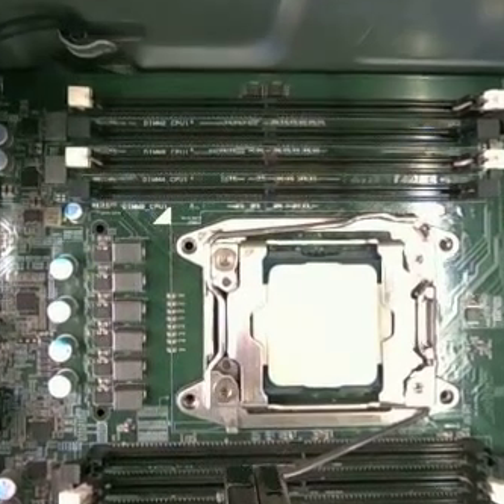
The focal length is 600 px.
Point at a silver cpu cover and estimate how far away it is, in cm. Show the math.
Position in the image: (321, 306)
Endpoints: (205, 323), (436, 319)
Apparent size = √((436 − 205)² + (323 − 319)²) = 231 px
Real size ≈ 8.3 cm
Depth = focal length × real size / apparent size = 600 × 8.3 / 231 = 21.6 cm
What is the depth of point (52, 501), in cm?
20.9
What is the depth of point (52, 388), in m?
0.206
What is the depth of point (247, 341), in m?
0.210
